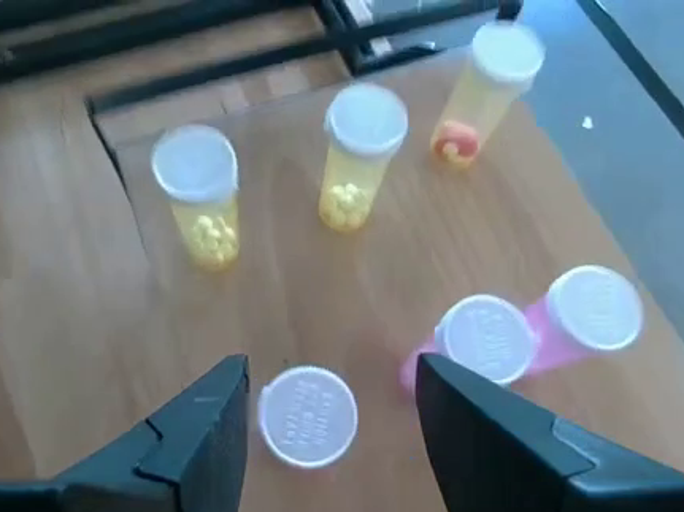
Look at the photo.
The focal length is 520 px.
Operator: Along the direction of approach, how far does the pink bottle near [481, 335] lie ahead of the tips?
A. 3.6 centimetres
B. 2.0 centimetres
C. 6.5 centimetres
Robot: A
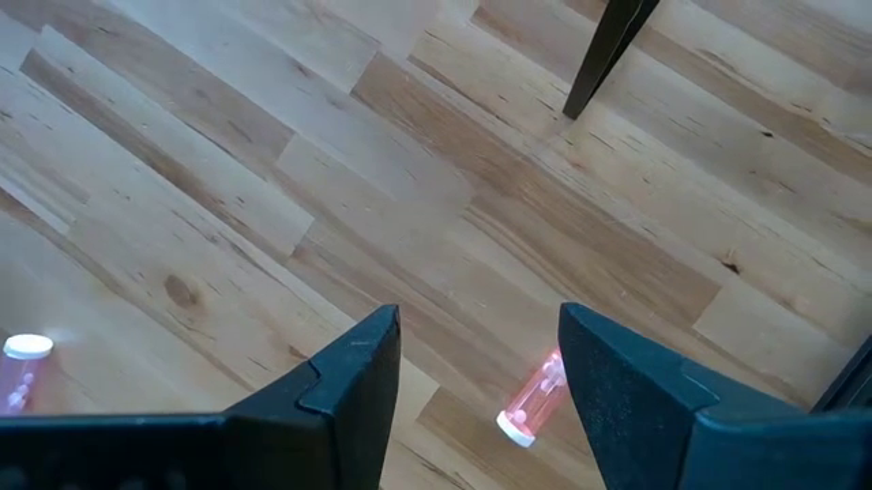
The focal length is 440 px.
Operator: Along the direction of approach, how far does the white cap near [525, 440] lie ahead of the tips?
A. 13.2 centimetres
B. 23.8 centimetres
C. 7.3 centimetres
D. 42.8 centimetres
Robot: A
